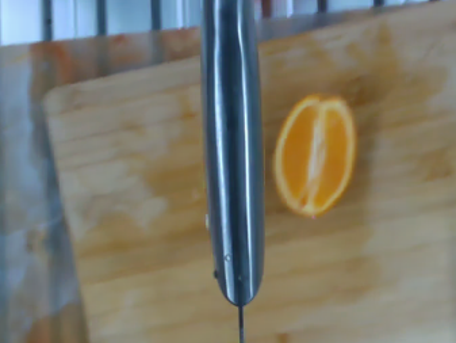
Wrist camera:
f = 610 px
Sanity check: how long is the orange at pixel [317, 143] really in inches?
3.0 inches
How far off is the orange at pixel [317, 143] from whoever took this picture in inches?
15.3 inches
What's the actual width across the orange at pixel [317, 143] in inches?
2.0 inches
